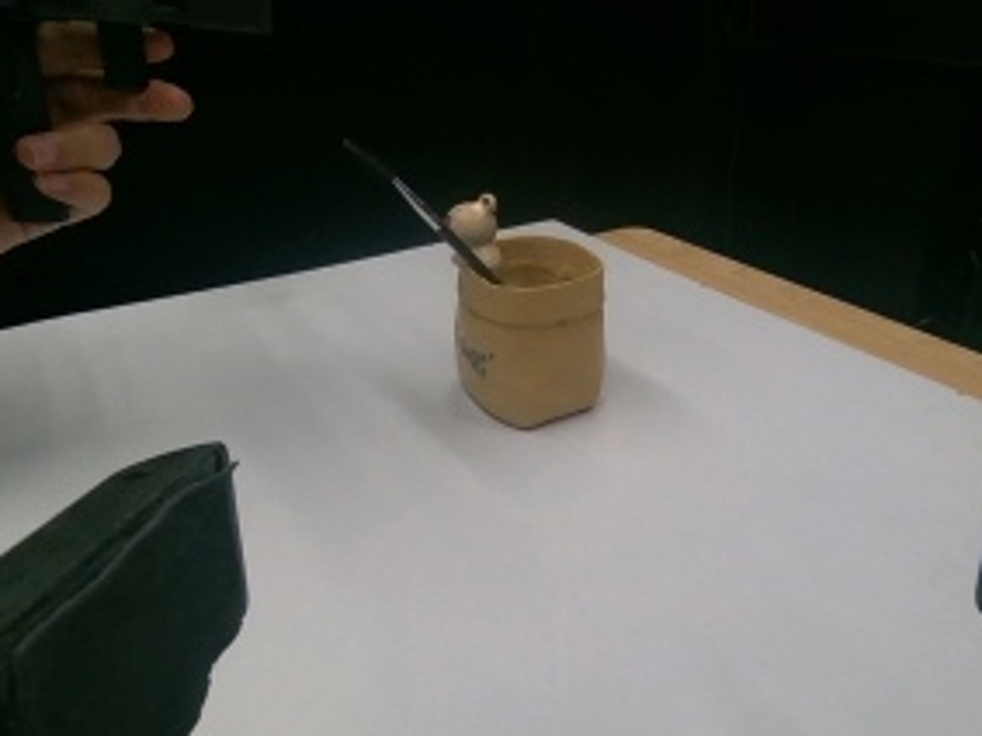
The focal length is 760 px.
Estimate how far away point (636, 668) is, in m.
0.254
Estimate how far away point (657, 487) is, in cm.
34.2
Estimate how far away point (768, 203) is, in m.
1.528
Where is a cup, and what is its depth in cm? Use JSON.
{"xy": [529, 321], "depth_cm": 35.4}
